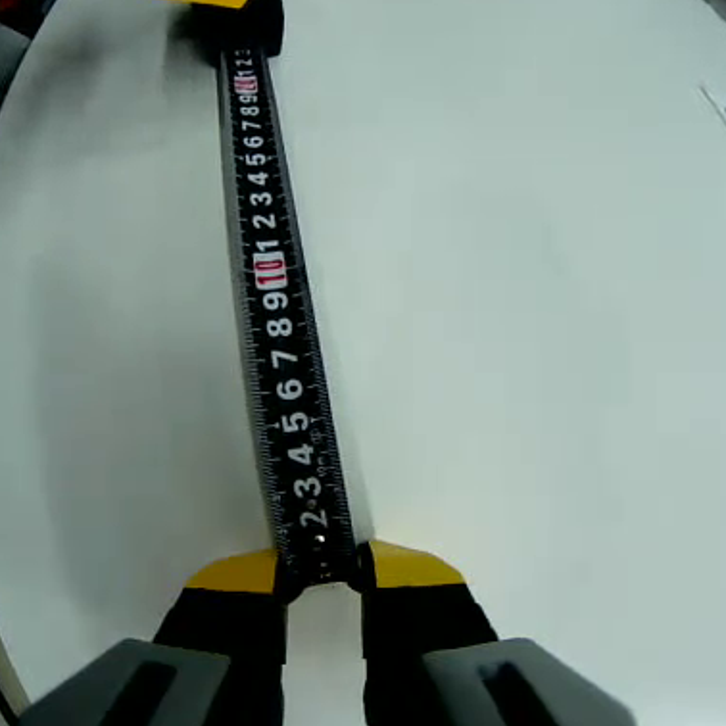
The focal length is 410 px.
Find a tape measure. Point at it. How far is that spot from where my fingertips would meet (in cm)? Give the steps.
Where the fingertips would meet: at (338, 540), depth ~ 12.5 cm
Tape measure: at (285, 369), depth ~ 12.2 cm
Ahead = object depth - fingertip depth = 12.2 - 12.5 = -0.3 cm
Right of the fingertips ~ -1.6 cm
Down from the fingertips ~ -5.7 cm
Straight-line distance = sqrt(ahead**2 + right**2 + down**2) = sqrt((-0.3)**2 + (-1.6)**2 + (-5.7)**2) = 5.9 cm
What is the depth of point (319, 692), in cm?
11.4
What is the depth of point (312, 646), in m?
0.118
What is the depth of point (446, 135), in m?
0.158
